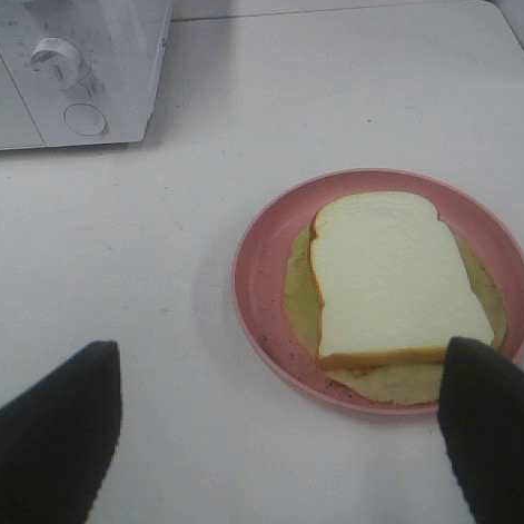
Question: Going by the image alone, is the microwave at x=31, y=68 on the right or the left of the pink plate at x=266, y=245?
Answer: Left

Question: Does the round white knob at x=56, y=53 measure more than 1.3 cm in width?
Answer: Yes

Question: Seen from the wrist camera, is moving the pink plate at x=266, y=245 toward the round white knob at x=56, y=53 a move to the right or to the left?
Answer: Left

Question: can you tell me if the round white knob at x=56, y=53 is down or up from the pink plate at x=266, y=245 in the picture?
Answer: Up

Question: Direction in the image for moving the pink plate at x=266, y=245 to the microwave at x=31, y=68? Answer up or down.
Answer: Up

